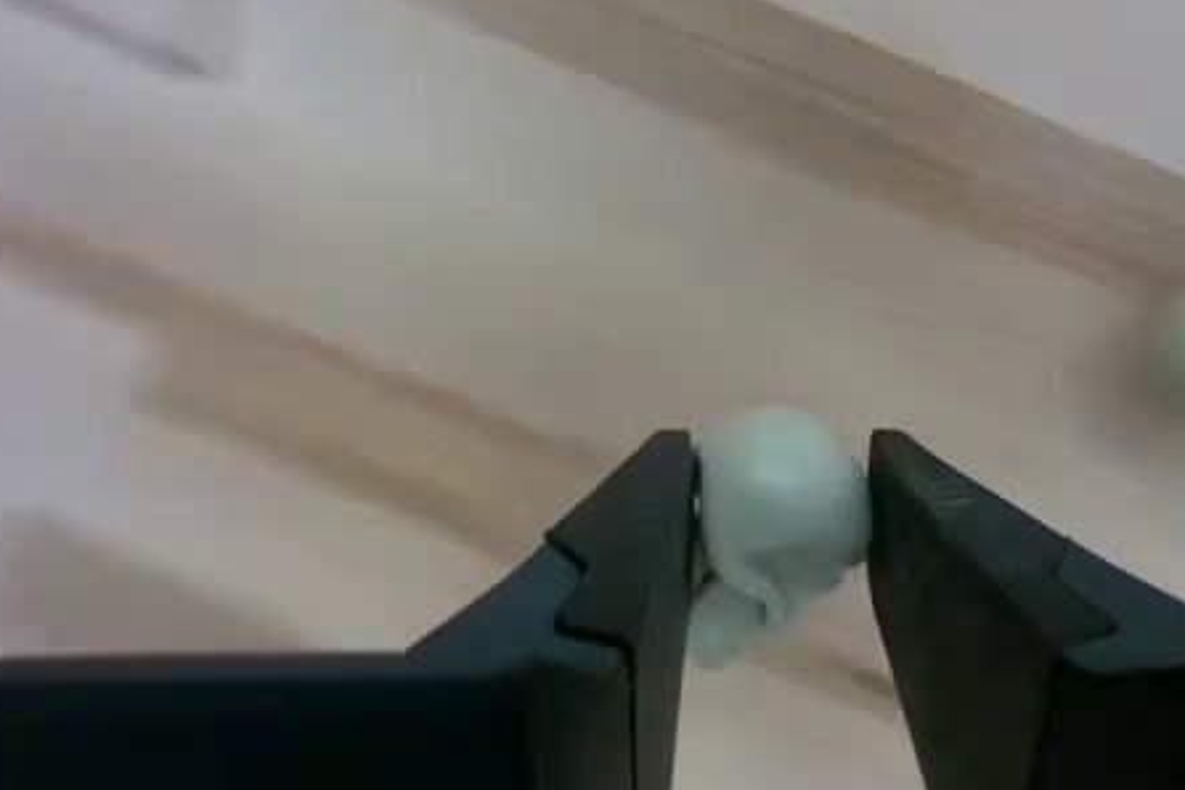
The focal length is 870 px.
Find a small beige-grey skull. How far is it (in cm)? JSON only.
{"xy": [778, 499], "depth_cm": 9.8}
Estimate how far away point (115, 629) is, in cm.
16.4
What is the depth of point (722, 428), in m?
0.105
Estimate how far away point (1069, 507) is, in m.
0.130
